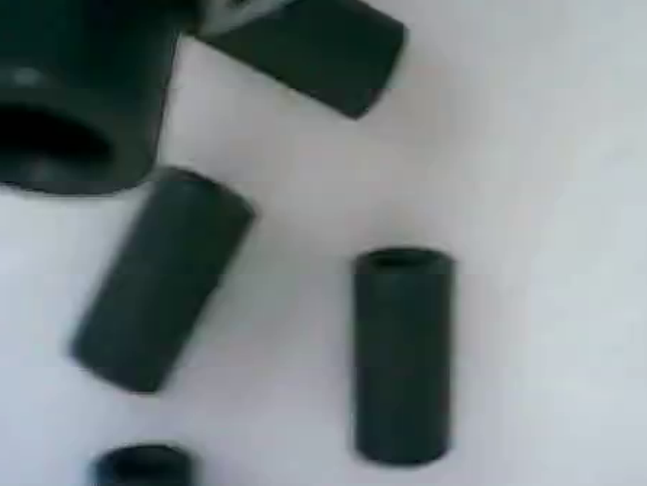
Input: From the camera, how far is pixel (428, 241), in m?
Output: 0.252 m
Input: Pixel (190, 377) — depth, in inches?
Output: 10.0 in
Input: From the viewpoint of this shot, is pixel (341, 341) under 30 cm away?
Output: yes
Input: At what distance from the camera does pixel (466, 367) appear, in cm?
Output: 23.9 cm
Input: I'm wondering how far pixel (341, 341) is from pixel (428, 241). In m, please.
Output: 0.051 m
